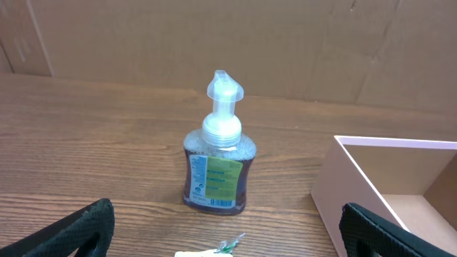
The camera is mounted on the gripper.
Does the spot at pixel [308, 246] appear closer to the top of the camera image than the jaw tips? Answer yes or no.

No.

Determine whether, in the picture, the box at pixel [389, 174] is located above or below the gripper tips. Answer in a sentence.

In the picture, the box at pixel [389, 174] is above the gripper tips.

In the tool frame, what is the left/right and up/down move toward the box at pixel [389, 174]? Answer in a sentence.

Aligning the claw with the box at pixel [389, 174] in the end effector's frame takes 23 cm right and 13 cm down.

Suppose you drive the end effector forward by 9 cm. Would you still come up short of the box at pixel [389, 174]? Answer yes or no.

yes

